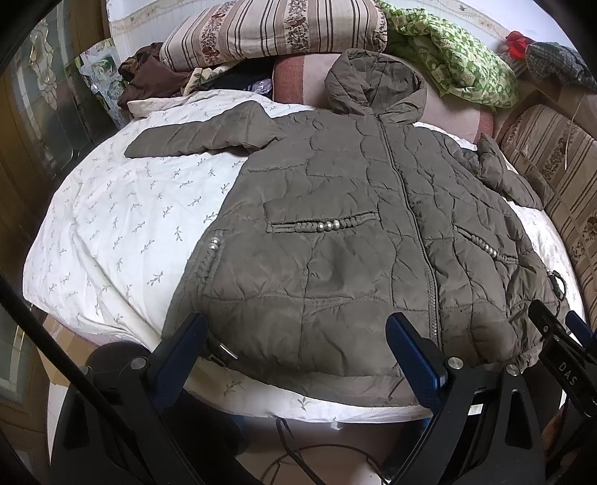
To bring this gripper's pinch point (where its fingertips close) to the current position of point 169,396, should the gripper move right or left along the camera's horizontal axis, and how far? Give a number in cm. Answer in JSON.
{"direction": "left", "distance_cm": 4.8}

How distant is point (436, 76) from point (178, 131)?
0.76 meters

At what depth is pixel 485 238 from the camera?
250 mm

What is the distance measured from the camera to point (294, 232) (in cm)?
25.9

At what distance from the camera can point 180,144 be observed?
416mm

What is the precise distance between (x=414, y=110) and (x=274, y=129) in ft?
1.31

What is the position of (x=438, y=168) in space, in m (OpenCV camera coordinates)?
(0.286, -0.165, 0.383)

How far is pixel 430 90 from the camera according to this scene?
0.50 meters

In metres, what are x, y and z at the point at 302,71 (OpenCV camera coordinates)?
(0.014, -0.542, 0.544)

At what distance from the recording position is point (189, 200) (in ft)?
1.08

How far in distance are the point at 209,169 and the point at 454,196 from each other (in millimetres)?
432

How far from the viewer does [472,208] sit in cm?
29.9

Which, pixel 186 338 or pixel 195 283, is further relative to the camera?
pixel 195 283

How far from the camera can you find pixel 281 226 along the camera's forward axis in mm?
263

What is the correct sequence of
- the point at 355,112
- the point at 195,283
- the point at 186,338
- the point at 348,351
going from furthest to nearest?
1. the point at 355,112
2. the point at 195,283
3. the point at 348,351
4. the point at 186,338

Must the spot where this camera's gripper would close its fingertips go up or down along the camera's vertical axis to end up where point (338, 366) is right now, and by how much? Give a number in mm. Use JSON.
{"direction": "down", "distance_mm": 67}

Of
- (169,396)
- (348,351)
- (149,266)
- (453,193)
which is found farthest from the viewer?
(453,193)

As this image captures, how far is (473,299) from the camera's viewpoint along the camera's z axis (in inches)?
7.63

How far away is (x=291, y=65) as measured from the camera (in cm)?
54.3

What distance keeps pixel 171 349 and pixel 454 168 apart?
55.1cm

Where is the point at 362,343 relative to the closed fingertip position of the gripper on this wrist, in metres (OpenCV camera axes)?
(0.056, 0.046, 0.052)

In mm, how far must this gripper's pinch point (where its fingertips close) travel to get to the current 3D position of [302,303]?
75

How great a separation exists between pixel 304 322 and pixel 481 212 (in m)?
0.35

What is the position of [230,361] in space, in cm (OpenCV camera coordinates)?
(-6.1, 10.1, 18.4)

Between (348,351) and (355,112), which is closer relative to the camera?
(348,351)

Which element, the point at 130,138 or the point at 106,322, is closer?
the point at 106,322

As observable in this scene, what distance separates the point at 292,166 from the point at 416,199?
0.19 meters
